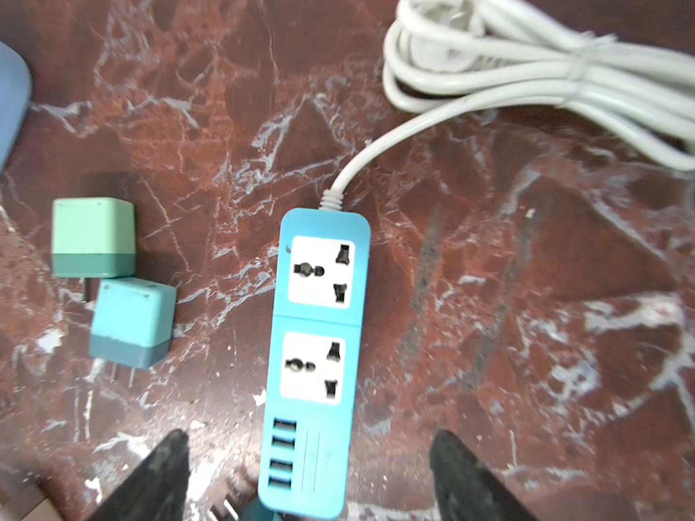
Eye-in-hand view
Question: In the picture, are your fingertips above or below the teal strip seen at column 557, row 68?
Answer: below

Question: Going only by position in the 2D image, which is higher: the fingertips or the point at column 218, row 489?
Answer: the fingertips

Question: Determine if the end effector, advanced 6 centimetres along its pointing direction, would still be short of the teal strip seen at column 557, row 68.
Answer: yep

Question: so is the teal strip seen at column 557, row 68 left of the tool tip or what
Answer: nope

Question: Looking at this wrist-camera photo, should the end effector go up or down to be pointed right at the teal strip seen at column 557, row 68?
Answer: up

